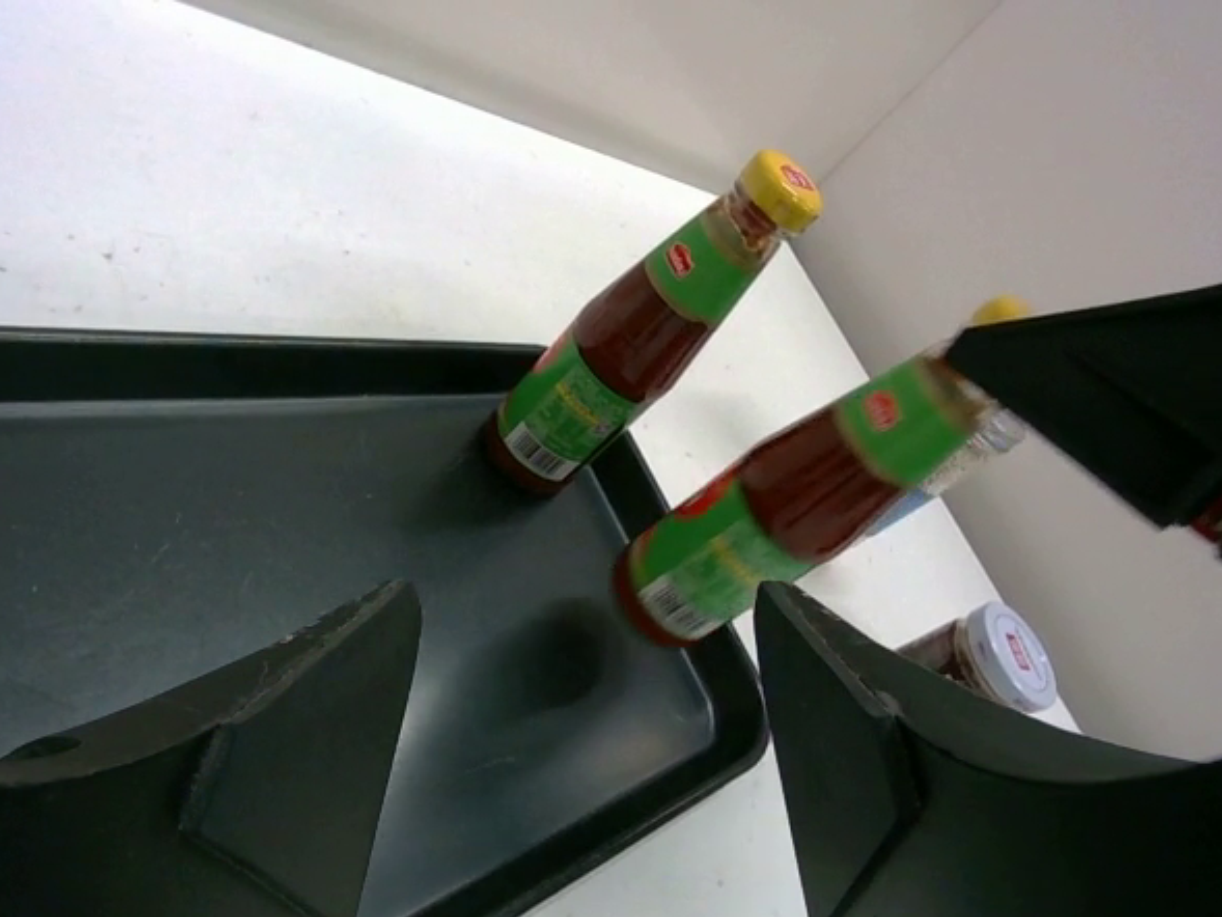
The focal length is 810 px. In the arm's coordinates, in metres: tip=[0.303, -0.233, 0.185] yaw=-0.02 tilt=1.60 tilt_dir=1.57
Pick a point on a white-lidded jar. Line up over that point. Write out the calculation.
White-lidded jar: at (990, 652)
Where the gripper would land: (272, 855)
Error right in the picture ~ 0.304 m
Error up in the picture ~ 0.136 m
Picture right, in the arm's axes = (cos(yaw), sin(yaw)) = (cos(-0.02), sin(-0.02)) = (1.000, -0.020)
Picture up, in the arm's axes = (-sin(yaw), cos(yaw)) = (0.020, 1.000)
Move = error right * picture right + error up * picture up = 0.304 * (1.000, -0.020) + 0.136 * (0.020, 1.000) = (0.307, 0.130) m
Goal = tip + move = (0.303, -0.233) + (0.307, 0.130) = (0.610, -0.103) m
Length of the move = sqrt(0.307**2 + 0.130**2) = 0.333 m
Already lined up (within 0.02 m)? 0.333 >= 0.02, so no
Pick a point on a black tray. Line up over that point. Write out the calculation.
Black tray: at (179, 496)
Where the gripper would land: (272, 855)
Error right in the picture ~ -0.068 m
Error up in the picture ~ 0.112 m
Picture right, in the arm's axes = (cos(yaw), sin(yaw)) = (cos(-0.02), sin(-0.02)) = (1.000, -0.020)
Picture up, in the arm's axes = (-sin(yaw), cos(yaw)) = (0.020, 1.000)
Move = error right * picture right + error up * picture up = -0.068 * (1.000, -0.020) + 0.112 * (0.020, 1.000) = (-0.066, 0.113) m
Goal = tip + move = (0.303, -0.233) + (-0.066, 0.113) = (0.237, -0.120) m
Length of the move = sqrt((-0.066)**2 + 0.113**2) = 0.131 m
Already lined up (within 0.02 m)? 0.131 >= 0.02, so no
